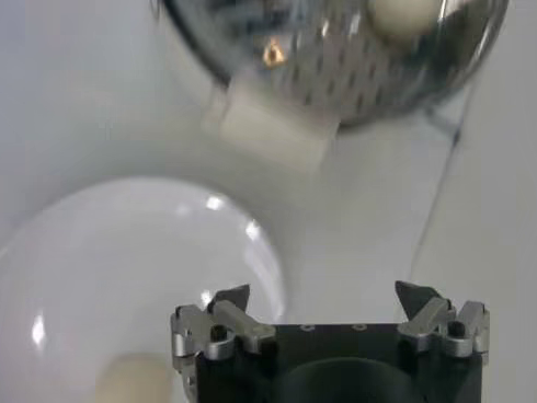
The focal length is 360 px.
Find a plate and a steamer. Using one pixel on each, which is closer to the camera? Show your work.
Plate: at (132, 274), depth ≈ 40.3 cm
Steamer: at (328, 55), depth ≈ 32.4 cm
Depths: 32.4 < 40.3
Closer to the camera: steamer
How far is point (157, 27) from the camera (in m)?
0.395
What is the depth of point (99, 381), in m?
0.400
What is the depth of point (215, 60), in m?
0.270
